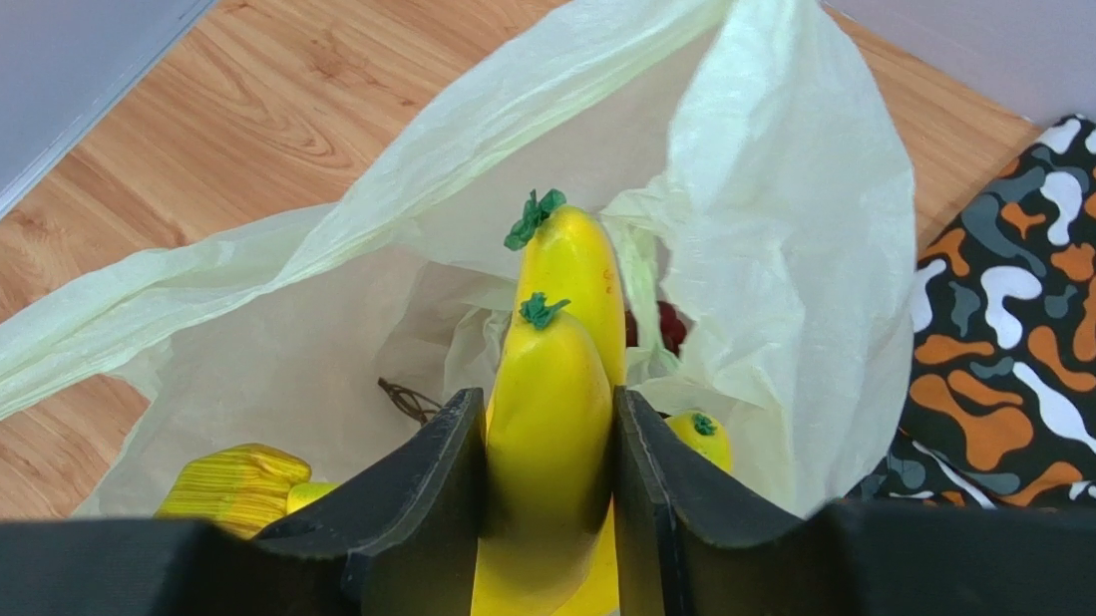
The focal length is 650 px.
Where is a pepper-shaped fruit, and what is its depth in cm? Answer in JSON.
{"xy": [553, 393], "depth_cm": 11.2}
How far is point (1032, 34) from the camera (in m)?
0.437
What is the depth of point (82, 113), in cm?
47.6
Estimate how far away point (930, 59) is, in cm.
49.5
